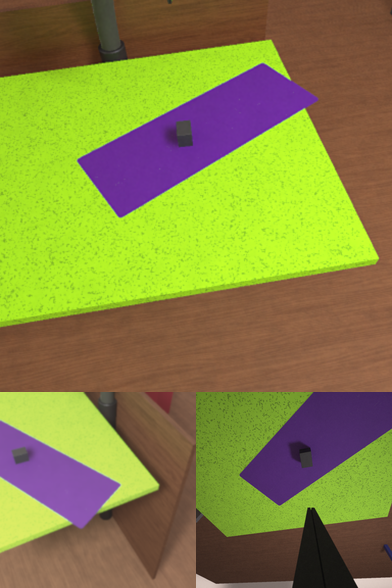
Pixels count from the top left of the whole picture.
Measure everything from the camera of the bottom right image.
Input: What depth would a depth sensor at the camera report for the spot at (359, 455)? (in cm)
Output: I'd estimate 41.5 cm.
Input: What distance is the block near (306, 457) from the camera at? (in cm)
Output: Somewhere near 38.3 cm.
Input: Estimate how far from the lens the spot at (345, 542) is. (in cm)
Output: 238.1 cm.
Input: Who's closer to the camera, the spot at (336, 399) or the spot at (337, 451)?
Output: The spot at (336, 399) is closer to the camera.
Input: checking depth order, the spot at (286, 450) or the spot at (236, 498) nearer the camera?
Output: the spot at (286, 450)
